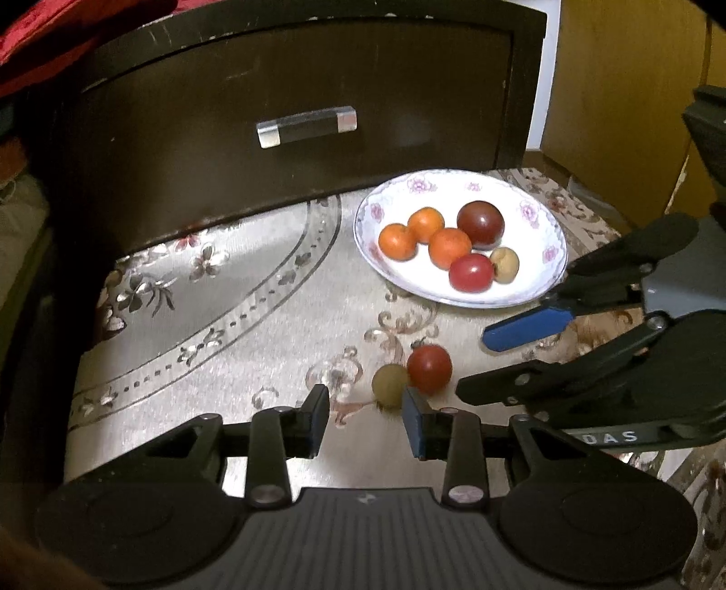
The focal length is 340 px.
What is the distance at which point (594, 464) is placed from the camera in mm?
61

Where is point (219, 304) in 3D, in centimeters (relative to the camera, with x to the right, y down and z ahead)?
(-12.0, -0.9, 26.0)

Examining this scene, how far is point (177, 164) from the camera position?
0.839 feet

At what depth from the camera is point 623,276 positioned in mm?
131

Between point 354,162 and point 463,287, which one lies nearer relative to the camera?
point 463,287

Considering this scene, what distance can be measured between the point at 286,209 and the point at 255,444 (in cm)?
29.0

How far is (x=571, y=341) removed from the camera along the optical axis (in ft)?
0.73

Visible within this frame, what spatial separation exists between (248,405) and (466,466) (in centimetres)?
16.8

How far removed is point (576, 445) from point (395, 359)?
157 mm

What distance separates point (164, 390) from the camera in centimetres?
20.9

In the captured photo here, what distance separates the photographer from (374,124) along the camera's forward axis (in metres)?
0.29

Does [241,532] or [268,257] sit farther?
[268,257]

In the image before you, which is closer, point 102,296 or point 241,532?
point 241,532

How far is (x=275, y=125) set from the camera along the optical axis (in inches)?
9.87

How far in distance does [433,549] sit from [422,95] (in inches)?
13.74

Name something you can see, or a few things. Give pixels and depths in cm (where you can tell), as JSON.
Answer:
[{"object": "flowered tablecloth", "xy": [218, 317], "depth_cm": 25.1}, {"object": "small tan fruit", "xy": [505, 264], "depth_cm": 23.7}, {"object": "green fruit", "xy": [389, 380], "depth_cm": 19.5}, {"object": "yellow-brown cabinet", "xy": [627, 100]}, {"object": "glass handle", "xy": [307, 126]}, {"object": "dark red tomato", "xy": [480, 222], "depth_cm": 25.4}]

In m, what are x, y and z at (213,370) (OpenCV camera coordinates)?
(-0.107, 0.039, 0.221)

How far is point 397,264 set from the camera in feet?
0.87
